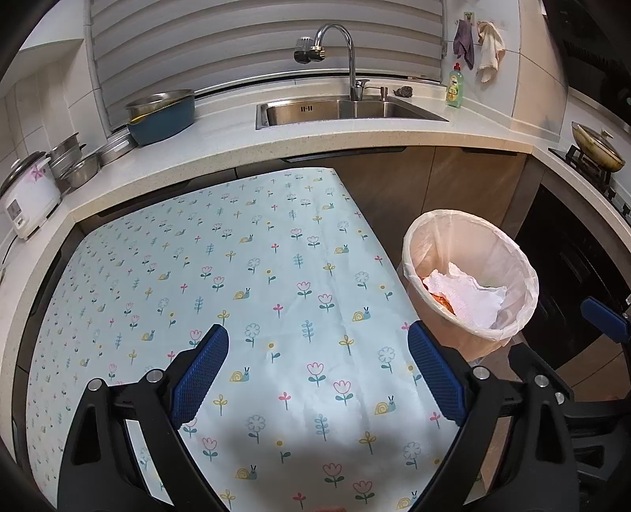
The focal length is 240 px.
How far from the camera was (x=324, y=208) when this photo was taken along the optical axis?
37.8cm

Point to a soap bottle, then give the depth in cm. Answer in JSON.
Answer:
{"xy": [454, 89], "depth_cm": 74.7}

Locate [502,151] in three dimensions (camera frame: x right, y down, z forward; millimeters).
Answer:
(610, -342, 567)

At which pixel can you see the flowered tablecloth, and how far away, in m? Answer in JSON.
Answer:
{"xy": [237, 276], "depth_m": 0.293}

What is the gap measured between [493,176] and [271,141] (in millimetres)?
736

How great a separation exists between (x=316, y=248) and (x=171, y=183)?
37.5 cm

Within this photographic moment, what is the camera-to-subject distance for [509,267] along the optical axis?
34.3 cm

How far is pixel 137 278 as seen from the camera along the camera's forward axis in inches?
11.90

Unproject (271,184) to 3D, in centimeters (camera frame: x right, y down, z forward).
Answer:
(-8.6, -13.6, 44.9)

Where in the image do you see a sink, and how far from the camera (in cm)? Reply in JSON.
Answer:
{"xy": [343, 110], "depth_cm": 85.3}

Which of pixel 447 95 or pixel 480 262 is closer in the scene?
pixel 480 262

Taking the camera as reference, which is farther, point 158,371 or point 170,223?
point 170,223

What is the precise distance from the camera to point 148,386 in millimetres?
59

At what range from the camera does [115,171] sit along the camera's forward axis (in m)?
0.51

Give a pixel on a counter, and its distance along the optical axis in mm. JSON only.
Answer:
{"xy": [316, 138], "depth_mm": 465}

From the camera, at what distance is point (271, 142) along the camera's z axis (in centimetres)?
45.3

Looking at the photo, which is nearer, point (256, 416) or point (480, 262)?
point (256, 416)

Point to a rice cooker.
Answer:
[28,197]

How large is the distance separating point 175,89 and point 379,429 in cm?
121.3

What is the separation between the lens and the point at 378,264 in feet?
0.95

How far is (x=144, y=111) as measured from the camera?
21.08 inches

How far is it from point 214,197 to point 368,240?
12.19 inches

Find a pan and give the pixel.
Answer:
[596,146]
